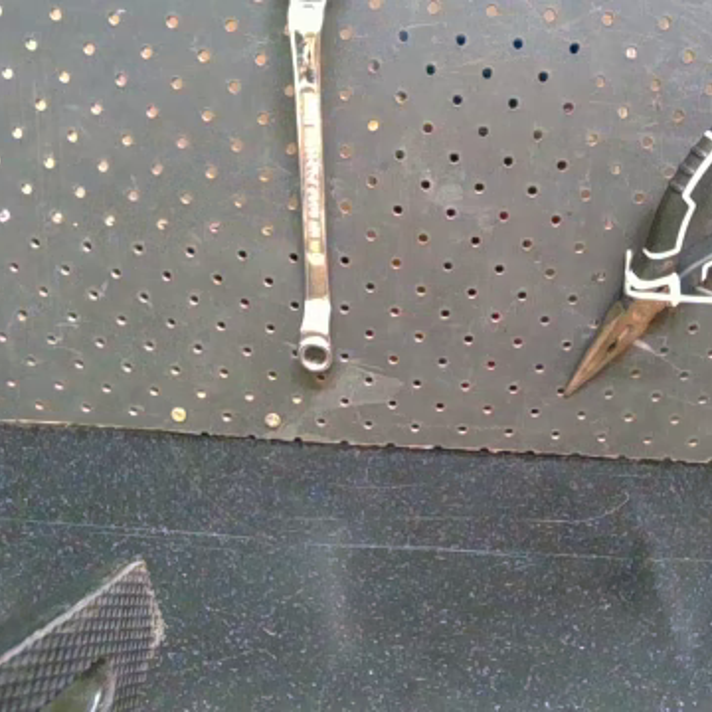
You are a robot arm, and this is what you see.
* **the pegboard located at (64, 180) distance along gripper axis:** 23.1 centimeters
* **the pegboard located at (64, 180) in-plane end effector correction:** 20.2 centimeters left, 1.3 centimeters up
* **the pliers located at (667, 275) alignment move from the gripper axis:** 8.8 centimeters right, 2.6 centimeters down
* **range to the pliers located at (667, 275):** 30.1 centimeters
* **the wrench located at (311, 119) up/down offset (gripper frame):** 4.1 centimeters up
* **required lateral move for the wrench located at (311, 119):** left
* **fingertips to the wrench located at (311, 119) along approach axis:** 23.2 centimeters
